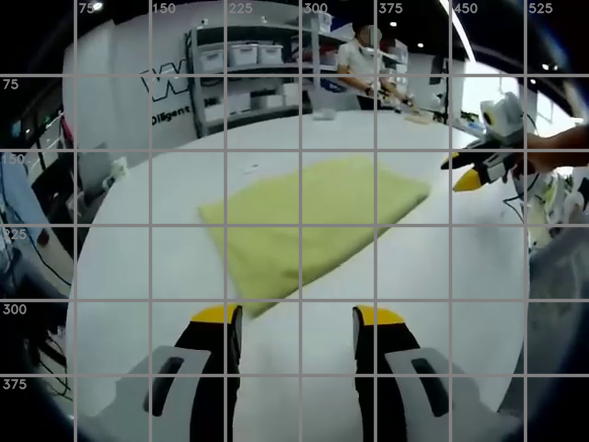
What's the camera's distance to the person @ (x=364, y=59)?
114.2 centimeters
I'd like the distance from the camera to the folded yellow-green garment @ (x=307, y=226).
25.4 centimeters
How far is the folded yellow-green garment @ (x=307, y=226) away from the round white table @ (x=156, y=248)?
22.8 centimeters
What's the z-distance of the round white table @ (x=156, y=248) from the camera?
23.6 centimeters
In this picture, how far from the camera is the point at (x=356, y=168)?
39.8 centimeters
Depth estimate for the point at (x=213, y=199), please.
33.2 centimeters
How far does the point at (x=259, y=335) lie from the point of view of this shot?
14.8 centimeters
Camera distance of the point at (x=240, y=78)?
203.2 centimeters
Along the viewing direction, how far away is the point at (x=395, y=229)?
24.4 centimeters
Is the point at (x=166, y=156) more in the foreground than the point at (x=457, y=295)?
no
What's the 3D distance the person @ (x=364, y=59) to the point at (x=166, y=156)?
161.4 centimeters
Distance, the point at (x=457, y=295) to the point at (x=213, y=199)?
39.7 centimeters
